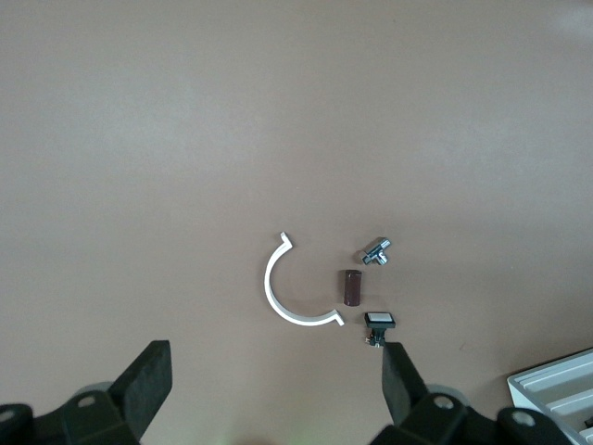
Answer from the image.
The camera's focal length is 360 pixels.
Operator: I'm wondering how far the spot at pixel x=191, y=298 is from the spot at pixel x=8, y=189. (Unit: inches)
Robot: 14.5 in
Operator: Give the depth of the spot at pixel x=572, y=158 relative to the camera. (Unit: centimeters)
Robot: 63.9 cm
